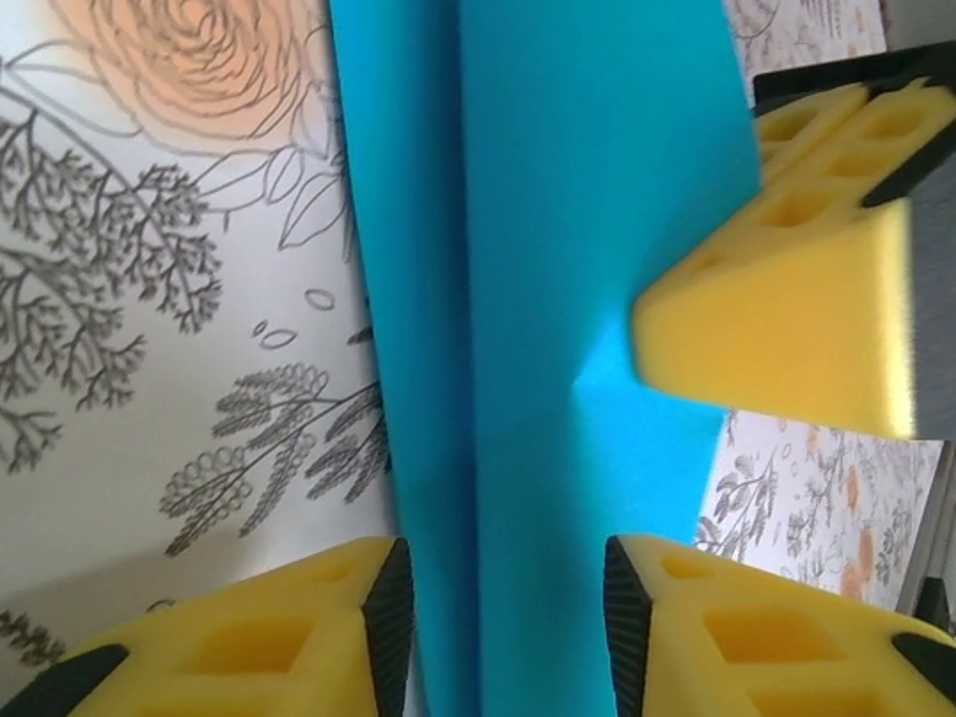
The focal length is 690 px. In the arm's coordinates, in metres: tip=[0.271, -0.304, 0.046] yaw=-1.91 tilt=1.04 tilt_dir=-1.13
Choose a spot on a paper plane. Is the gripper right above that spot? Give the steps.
Paper plane: pixel (579, 151)
Going straight down, the gripper lands at: (357, 546)
Error right in the image ≈ 0.008 m
Error up in the image ≈ 0.060 m
Image right, in the arm's axes = (cos(yaw), sin(yaw)) = (cos(-1.91), sin(-1.91)) = (-0.333, -0.943)
Image up, in the arm's axes = (-sin(yaw), cos(yaw)) = (0.943, -0.333)
Move = error right × image right + error up × image up = 0.008 × (-0.333, -0.943) + 0.060 × (0.943, -0.333) = (0.054, -0.028) m
Target = tip + move = (0.271, -0.304) + (0.054, -0.028) = (0.325, -0.332) m
Distance to move = √(0.054² + (-0.028)²) = 0.061 m
Lined up (within 0.02 m)? 0.061 ≥ 0.02, so no
